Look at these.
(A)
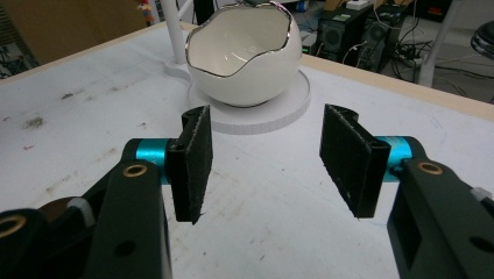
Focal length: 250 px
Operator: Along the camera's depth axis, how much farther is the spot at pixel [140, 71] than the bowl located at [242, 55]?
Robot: approximately 9 centimeters
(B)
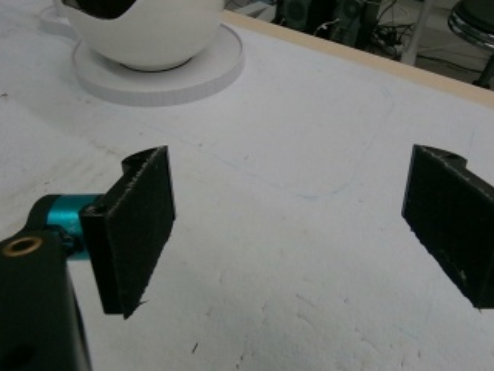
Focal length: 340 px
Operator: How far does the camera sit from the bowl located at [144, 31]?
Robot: approximately 25 centimeters
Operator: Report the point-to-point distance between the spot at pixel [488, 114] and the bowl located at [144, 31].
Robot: approximately 30 centimeters
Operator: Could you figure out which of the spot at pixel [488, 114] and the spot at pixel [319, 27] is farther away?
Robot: the spot at pixel [319, 27]
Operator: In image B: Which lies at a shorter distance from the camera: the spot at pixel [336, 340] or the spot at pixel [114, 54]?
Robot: the spot at pixel [336, 340]
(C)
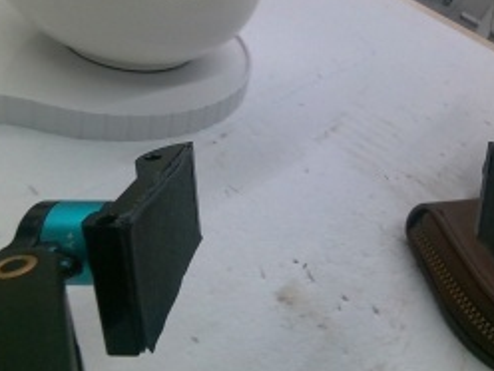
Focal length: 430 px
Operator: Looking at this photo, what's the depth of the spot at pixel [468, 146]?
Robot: approximately 30 centimeters
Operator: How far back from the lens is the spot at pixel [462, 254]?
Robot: approximately 18 centimeters
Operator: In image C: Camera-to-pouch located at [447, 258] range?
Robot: approximately 18 centimeters
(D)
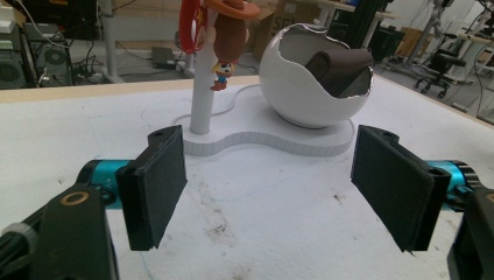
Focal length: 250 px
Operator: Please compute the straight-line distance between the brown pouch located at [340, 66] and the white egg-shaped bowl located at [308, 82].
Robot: approximately 6 centimeters
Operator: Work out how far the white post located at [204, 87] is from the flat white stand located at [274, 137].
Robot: approximately 10 centimeters
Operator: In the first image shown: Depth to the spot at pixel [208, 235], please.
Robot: approximately 20 centimeters
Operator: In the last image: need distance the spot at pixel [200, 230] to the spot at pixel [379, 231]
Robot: approximately 15 centimeters
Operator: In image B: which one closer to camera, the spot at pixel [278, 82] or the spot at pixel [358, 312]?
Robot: the spot at pixel [358, 312]
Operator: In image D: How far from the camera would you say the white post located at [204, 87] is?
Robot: approximately 23 centimeters
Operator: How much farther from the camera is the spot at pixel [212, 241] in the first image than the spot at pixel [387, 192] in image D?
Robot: 12 centimeters
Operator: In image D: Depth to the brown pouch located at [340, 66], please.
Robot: approximately 29 centimeters
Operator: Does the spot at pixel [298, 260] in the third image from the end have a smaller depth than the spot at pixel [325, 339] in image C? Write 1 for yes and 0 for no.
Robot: 0
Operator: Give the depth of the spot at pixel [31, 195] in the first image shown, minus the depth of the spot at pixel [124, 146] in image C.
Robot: 4 centimeters
